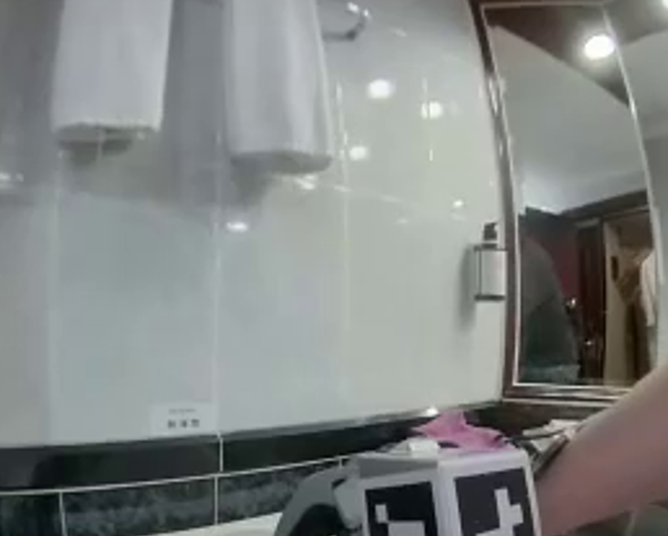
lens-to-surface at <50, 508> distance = 365 mm
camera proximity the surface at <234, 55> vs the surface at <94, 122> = The surface at <94, 122>
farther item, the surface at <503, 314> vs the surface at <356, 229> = The surface at <503, 314>
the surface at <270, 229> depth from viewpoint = 610 mm
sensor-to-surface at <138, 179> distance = 501 mm
